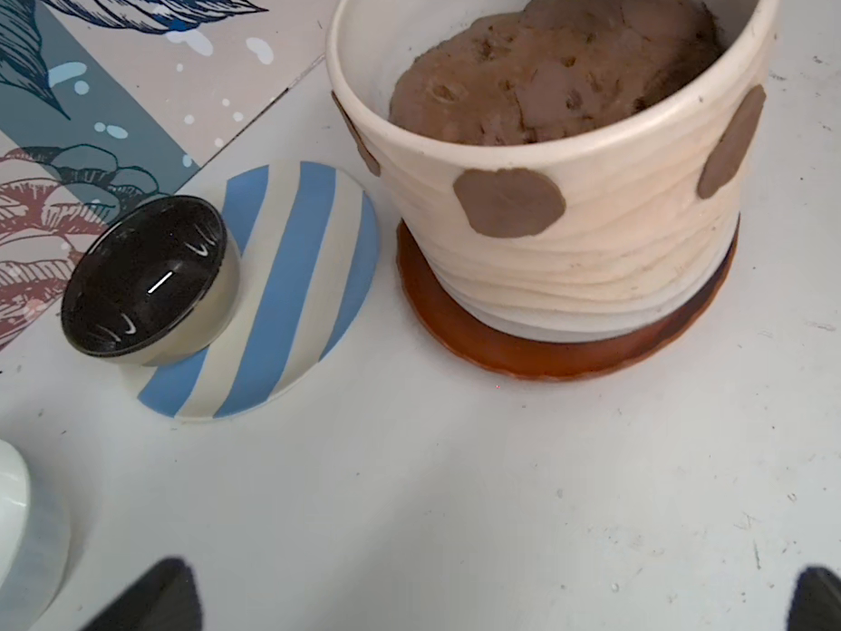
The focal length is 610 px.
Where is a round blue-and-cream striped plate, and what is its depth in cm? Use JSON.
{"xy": [299, 216], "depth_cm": 47.0}
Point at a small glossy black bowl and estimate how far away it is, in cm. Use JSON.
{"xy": [148, 303], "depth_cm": 41.9}
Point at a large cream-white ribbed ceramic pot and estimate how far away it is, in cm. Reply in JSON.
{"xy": [607, 212], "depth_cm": 24.0}
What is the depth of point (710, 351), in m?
0.34
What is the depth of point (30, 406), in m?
0.43
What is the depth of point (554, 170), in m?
0.22
